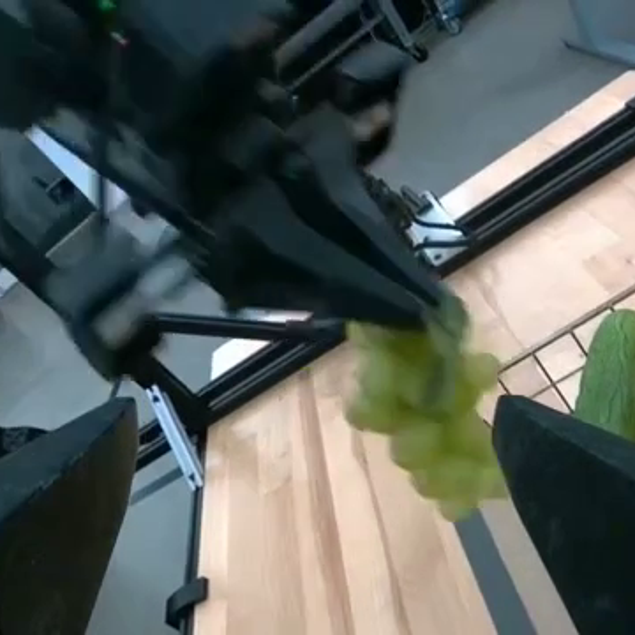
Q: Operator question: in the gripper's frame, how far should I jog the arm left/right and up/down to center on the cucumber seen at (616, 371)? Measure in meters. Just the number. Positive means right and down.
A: 0.206, 0.094
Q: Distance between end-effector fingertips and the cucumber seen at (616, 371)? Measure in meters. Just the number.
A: 0.313
